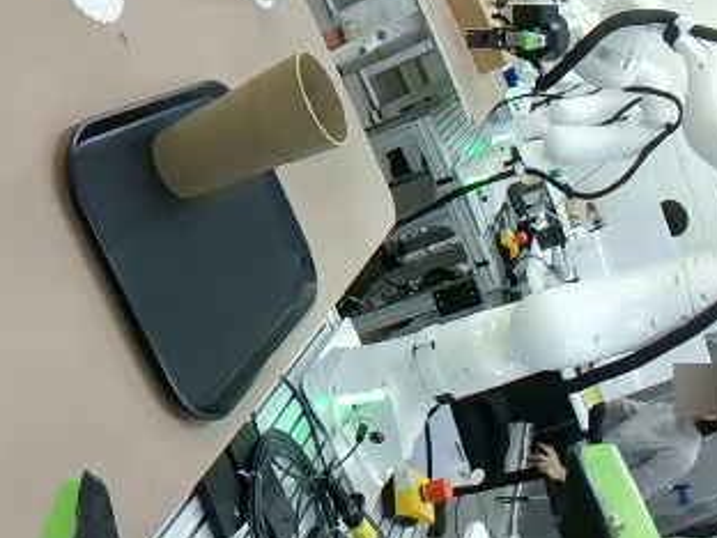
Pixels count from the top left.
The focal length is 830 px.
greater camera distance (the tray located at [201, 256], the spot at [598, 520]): The tray located at [201, 256].
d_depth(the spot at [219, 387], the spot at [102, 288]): 10.1 cm.
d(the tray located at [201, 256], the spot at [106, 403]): 20.7 cm.
